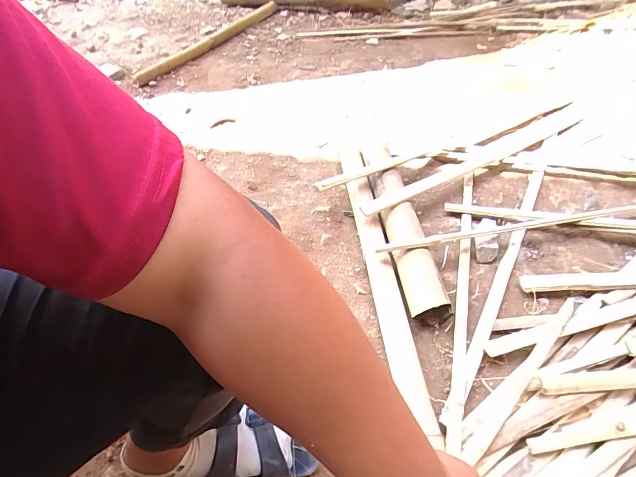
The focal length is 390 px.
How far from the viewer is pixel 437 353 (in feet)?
2.255

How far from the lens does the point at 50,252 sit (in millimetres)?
172

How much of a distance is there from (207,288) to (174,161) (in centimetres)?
7.0

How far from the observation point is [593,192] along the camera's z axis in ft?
3.157

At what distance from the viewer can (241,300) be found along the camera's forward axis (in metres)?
0.213

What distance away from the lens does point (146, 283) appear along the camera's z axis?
0.709 ft

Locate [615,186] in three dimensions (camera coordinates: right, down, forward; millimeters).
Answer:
(723, -126, 977)

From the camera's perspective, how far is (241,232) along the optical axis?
0.710 ft

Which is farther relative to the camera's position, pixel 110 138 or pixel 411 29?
pixel 411 29

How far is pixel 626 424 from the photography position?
1.770 ft

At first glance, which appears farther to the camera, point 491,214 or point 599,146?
point 599,146

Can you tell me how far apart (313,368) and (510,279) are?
668mm

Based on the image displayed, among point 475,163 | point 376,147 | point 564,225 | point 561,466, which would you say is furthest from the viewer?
point 376,147

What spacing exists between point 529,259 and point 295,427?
2.389 ft

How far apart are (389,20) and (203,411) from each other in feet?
7.055

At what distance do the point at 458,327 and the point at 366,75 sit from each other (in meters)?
1.062

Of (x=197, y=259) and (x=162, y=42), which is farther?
(x=162, y=42)

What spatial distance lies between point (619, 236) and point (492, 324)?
38.3cm

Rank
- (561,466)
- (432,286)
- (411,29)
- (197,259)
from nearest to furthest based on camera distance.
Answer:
1. (197,259)
2. (561,466)
3. (432,286)
4. (411,29)

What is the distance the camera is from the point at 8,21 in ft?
0.481

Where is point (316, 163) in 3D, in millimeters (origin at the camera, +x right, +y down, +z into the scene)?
(-7, -199, 1039)

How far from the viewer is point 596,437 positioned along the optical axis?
0.540m

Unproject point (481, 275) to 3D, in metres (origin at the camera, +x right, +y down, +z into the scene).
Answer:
(0.321, 0.073, 0.785)
